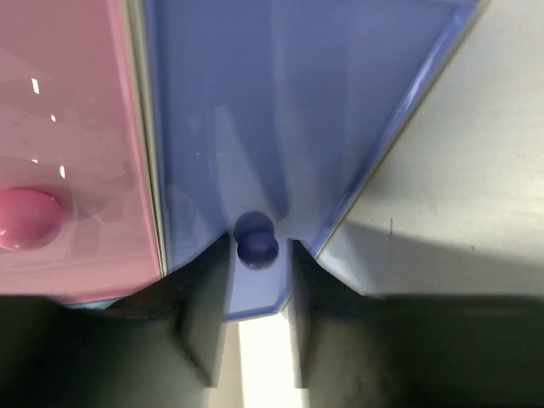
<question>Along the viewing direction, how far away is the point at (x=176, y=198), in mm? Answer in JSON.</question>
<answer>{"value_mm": 112}</answer>
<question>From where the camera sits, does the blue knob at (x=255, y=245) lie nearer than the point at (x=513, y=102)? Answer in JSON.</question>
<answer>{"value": false}</answer>
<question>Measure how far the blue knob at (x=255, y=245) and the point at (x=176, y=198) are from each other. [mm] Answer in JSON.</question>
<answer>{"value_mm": 42}</answer>
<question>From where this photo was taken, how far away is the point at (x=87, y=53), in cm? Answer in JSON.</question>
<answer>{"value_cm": 6.8}</answer>
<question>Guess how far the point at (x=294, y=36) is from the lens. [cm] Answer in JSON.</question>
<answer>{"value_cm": 7.8}</answer>
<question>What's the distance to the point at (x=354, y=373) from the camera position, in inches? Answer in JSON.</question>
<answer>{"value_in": 1.7}</answer>
